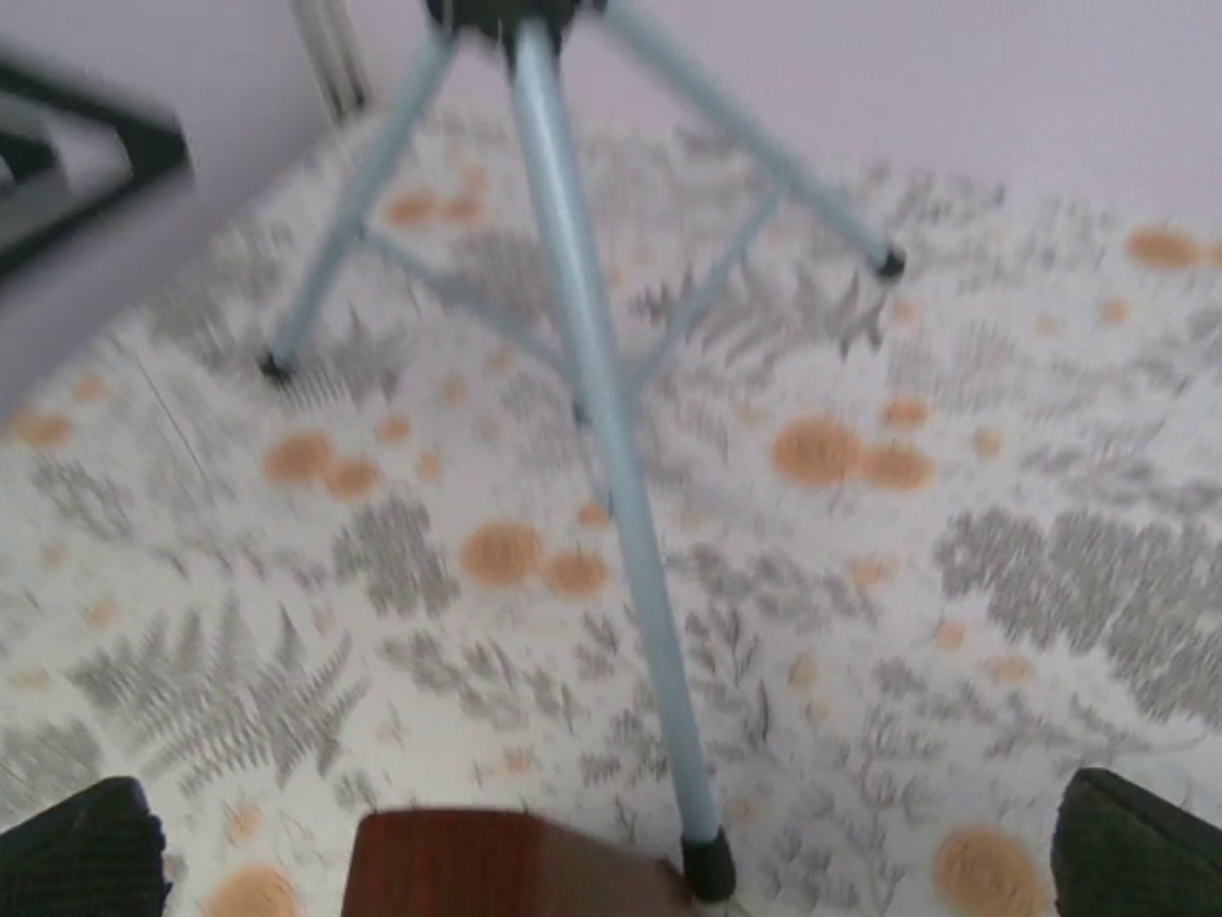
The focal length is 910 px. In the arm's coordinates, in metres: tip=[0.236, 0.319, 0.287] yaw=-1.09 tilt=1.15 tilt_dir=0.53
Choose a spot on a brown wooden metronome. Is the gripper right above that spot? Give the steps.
Brown wooden metronome: pixel (510, 915)
Where the gripper would land: below the picture
Offset right in the picture: about -0.031 m
Offset up in the picture: about 0.018 m
Picture right, in the arm's axes = (cos(yaw), sin(yaw)) = (cos(-1.09), sin(-1.09)) = (0.462, -0.887)
Picture up, in the arm's axes = (-sin(yaw), cos(yaw)) = (0.887, 0.462)
Move = offset right * picture right + offset up * picture up = -0.031 * (0.462, -0.887) + 0.018 * (0.887, 0.462) = (0.002, 0.036) m
New position = tip + move = (0.236, 0.319) + (0.002, 0.036) = (0.238, 0.355) m
Distance to move = sqrt(0.002^2 + 0.036^2) = 0.036 m
Lined up (within 0.02 m)? 0.036 >= 0.02, so no
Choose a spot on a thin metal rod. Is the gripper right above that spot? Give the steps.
Thin metal rod: pixel (558, 198)
Where the gripper would land: below the picture
Offset right in the picture: about -0.026 m
Offset up in the picture: about 0.225 m
Picture right, in the arm's axes = (cos(yaw), sin(yaw)) = (cos(-1.09), sin(-1.09)) = (0.462, -0.887)
Picture up, in the arm's axes = (-sin(yaw), cos(yaw)) = (0.887, 0.462)
Move = offset right * picture right + offset up * picture up = -0.026 * (0.462, -0.887) + 0.225 * (0.887, 0.462) = (0.188, 0.127) m
New position = tip + move = (0.236, 0.319) + (0.188, 0.127) = (0.424, 0.446) m
Distance to move = sqrt(0.188^2 + 0.127^2) = 0.227 m
Lined up (within 0.02 m)? 0.227 >= 0.02, so no
